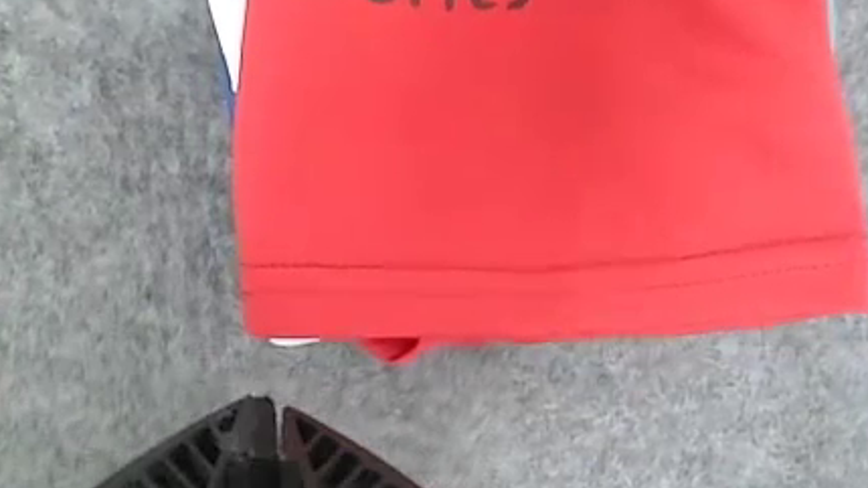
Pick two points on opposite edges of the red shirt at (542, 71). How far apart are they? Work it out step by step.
Real size ≈ 13.8 cm
Opposite edges: (231, 78), (836, 66)
Apparent size = sqrt((836 - 231)^2 + (78 - 66)^2) = 605 px
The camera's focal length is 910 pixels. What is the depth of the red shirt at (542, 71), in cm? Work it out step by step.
Depth = focal length * real size / apparent size = 910 * 13.8 / 605 = 20.8 cm
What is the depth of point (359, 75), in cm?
20.4
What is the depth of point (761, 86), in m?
0.21
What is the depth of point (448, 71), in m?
0.21
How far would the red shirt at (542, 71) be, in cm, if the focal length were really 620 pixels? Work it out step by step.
Depth = focal length * real size / apparent size = 620 * 13.8 / 605 = 14.1 cm
